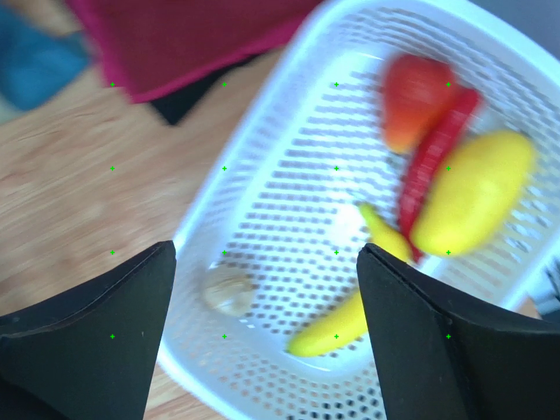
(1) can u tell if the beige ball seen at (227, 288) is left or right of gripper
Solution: left
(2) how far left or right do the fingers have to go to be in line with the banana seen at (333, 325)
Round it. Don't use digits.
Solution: six centimetres right
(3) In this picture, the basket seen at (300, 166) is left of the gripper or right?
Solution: right
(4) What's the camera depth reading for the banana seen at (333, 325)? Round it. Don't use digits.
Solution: thirty-five centimetres
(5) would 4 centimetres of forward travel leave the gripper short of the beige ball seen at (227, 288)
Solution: yes
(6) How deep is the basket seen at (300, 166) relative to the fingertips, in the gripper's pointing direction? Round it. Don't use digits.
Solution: eighteen centimetres
